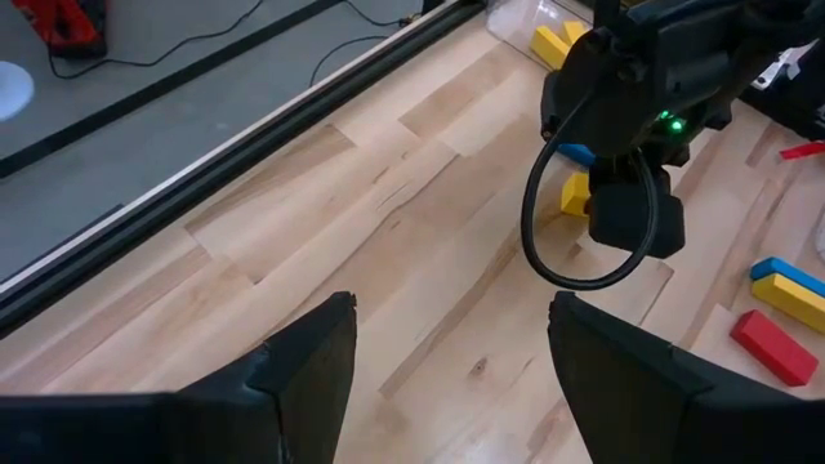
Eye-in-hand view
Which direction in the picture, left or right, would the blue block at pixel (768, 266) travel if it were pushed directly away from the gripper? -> Right
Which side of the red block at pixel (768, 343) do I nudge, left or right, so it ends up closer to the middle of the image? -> Right
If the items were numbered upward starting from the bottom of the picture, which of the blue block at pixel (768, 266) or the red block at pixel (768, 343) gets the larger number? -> The blue block
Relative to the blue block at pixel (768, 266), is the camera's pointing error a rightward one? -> No
